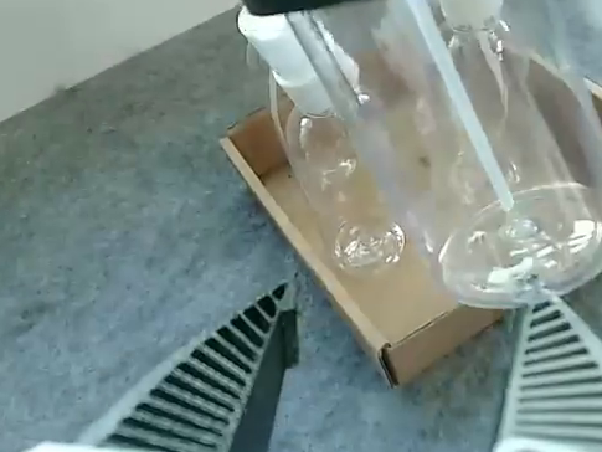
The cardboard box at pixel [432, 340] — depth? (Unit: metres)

0.213 m

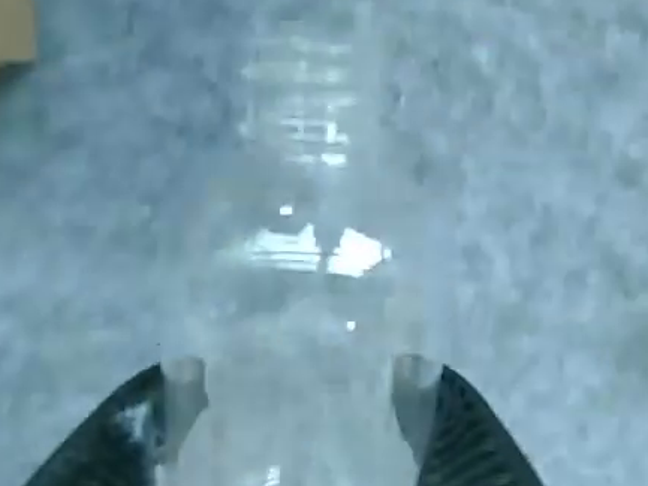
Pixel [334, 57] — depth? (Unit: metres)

0.154 m

